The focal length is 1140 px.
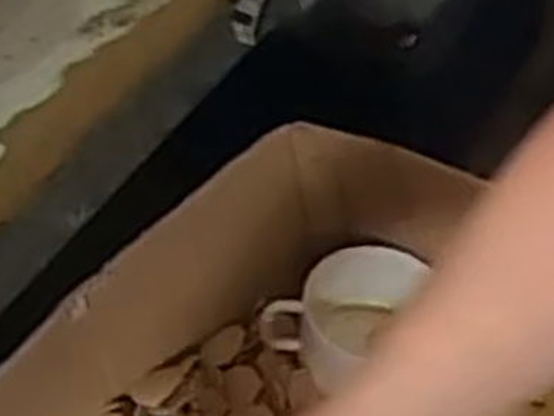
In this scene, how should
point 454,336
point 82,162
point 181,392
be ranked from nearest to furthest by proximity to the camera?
point 454,336, point 82,162, point 181,392

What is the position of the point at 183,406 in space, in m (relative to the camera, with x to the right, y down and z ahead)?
(-0.054, 0.115, 0.667)

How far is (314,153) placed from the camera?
0.692 metres

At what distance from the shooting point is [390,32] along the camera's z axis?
4.476 feet

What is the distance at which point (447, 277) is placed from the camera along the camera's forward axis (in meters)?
0.397

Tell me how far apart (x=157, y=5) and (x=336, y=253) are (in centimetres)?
23.0

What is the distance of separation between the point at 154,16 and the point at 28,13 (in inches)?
2.46

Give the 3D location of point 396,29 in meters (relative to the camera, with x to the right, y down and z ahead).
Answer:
(0.144, -0.216, 1.365)

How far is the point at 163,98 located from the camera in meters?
0.548

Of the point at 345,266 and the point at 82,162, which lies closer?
the point at 82,162

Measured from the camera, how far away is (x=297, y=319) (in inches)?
27.85

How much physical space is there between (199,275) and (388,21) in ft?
2.410

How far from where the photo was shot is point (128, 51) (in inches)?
21.10

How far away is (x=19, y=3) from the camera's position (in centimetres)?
56.4

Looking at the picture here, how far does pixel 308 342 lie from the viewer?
714mm

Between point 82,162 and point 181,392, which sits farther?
point 181,392

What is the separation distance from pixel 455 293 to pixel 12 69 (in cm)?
23.8

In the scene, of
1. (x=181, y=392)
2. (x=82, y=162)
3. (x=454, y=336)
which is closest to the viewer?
(x=454, y=336)

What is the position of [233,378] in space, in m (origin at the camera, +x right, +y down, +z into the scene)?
(-0.026, 0.102, 0.689)

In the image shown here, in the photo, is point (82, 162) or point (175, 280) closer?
point (82, 162)

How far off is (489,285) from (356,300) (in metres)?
0.361

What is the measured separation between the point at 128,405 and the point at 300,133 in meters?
0.190

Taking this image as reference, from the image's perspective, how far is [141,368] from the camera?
709 millimetres
